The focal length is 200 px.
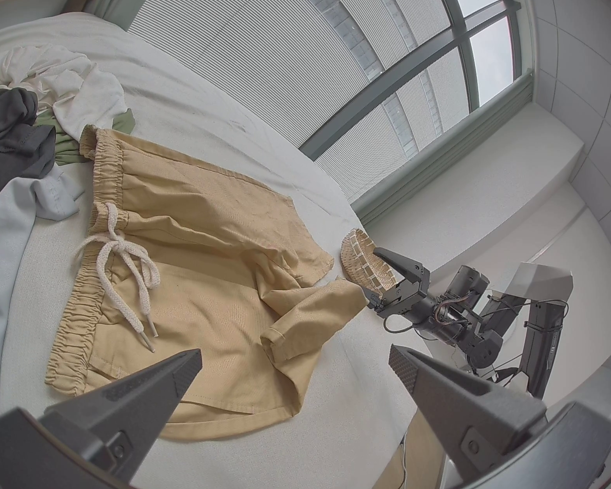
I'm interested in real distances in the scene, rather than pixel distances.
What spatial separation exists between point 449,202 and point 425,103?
3.059 feet

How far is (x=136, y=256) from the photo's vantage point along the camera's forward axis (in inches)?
5.87

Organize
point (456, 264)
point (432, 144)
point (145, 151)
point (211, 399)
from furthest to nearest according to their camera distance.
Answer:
point (456, 264), point (432, 144), point (145, 151), point (211, 399)

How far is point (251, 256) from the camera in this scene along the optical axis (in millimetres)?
264

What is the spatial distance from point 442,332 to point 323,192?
817 mm

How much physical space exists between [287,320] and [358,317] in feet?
0.992

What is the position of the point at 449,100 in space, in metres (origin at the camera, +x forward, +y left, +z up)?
(1.273, -1.225, 1.204)

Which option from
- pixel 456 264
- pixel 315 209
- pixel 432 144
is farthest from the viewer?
pixel 456 264

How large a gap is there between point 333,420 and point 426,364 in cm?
25.6

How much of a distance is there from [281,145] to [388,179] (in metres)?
1.238

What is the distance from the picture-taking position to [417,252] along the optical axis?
181.3cm

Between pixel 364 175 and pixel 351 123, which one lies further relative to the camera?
pixel 364 175

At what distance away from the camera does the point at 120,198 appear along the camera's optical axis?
0.474 feet

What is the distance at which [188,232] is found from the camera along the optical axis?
0.620ft

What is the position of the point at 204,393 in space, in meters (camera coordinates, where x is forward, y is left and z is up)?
(0.137, 0.087, -0.131)

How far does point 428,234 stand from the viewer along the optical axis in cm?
178.2

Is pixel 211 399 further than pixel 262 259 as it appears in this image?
No

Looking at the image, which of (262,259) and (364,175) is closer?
(262,259)

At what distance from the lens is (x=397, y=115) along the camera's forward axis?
4.310 ft

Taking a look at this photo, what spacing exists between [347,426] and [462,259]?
2194 millimetres

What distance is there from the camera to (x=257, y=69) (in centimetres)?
90.4

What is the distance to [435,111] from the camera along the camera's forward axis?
134.2 cm

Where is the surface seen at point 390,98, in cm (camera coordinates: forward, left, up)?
(118.8, -61.6, 102.7)
